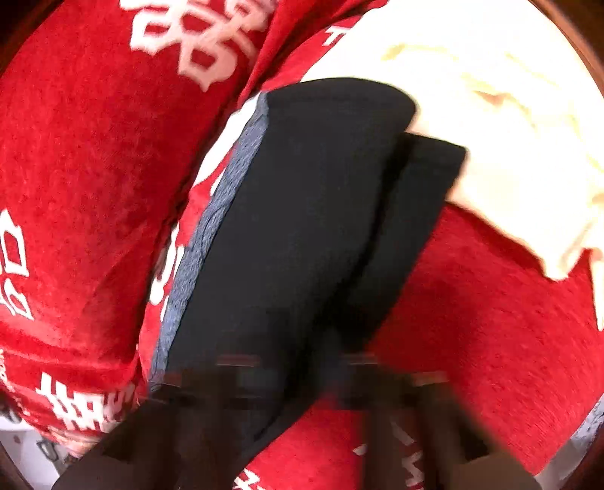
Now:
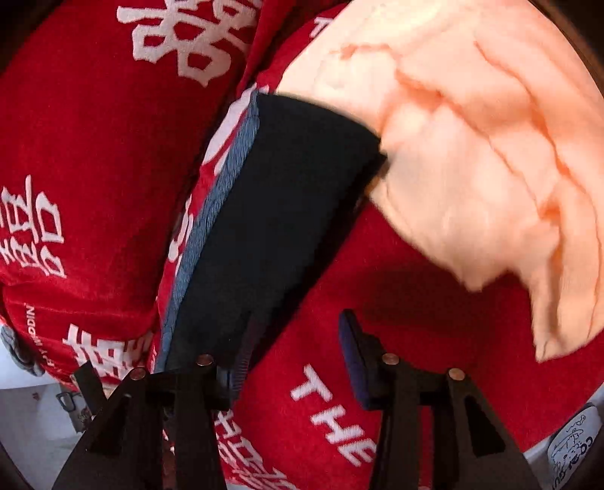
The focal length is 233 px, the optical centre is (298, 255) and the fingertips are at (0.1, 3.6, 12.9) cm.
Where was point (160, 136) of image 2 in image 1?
[148, 146]
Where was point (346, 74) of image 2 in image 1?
[395, 74]
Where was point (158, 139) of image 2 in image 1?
[145, 149]
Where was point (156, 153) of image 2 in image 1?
[141, 167]
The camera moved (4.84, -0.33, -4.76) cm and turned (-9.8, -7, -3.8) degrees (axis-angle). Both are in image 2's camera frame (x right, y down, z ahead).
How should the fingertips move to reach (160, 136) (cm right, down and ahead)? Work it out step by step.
Match in image 1: (148, 146)
Lens distortion: too large to triangulate
Depth by eye: about 22.2 cm
Right of the camera: about -16.9 cm
Down from the camera: about -14.8 cm
From the fingertips = (right, down, depth) - fingertips = (-16.9, -14.8, 22.2) - (0.1, 3.6, 12.9) = (-17.0, -18.4, 9.3) cm
Between the fingers? no
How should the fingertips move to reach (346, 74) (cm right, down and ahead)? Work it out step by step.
Match in image 1: (395, 74)
Lens distortion: too large to triangulate
Depth by eye: about 12.6 cm
Right of the camera: about 3.4 cm
Down from the camera: about -13.0 cm
From the fingertips = (right, down, depth) - fingertips = (3.4, -13.0, 12.6) - (0.1, 3.6, 12.9) = (3.3, -16.6, -0.3) cm
Between the fingers? no
